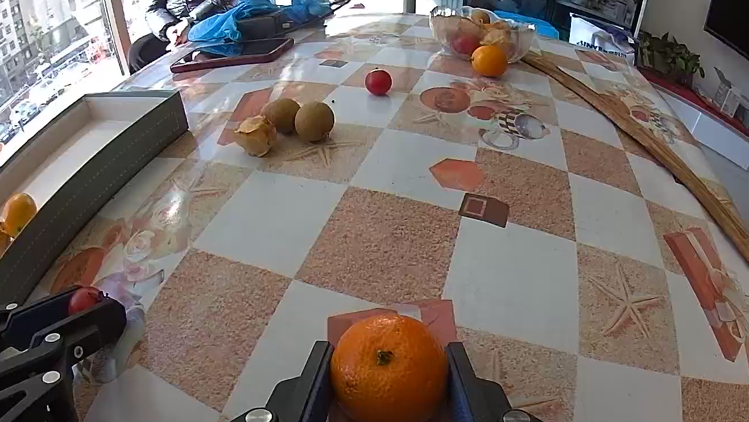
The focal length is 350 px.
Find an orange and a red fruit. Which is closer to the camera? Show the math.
Orange: pixel (387, 367), depth: about 9.5 cm
Red fruit: pixel (378, 82), depth: about 25.3 cm
Comparison: 9.5 < 25.3
Closer: orange
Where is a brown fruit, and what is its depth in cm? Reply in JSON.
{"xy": [315, 118], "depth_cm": 20.3}
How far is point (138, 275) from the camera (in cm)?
14.7
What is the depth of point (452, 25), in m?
0.306
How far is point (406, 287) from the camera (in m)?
0.149
